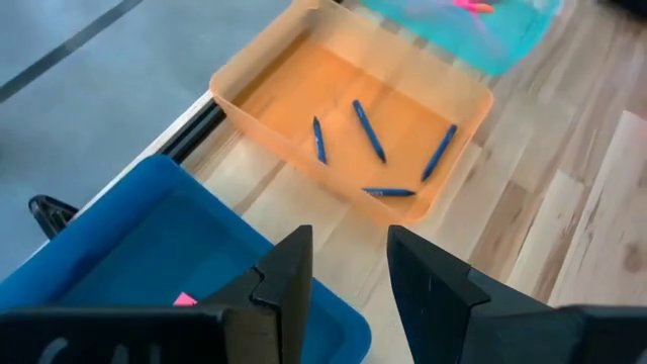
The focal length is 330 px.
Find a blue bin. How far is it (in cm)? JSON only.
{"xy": [158, 243], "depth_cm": 33.4}
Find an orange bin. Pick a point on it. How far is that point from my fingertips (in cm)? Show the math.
Where the fingertips would meet: pixel (356, 242), depth: about 11.0 cm
Orange bin: pixel (325, 60), depth: about 43.7 cm
Ahead = object depth - fingertip depth = 43.7 - 11.0 = 32.7 cm
Right of the fingertips: about -1.1 cm
Down from the fingertips: about -18.6 cm
Distance = sqrt(ahead^2 + right^2 + down^2) = sqrt(32.7^2 + (-1.1)^2 + (-18.6)^2) = 37.6 cm
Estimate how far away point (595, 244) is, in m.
0.363
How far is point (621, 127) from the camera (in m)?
0.426
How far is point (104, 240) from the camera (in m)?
0.312
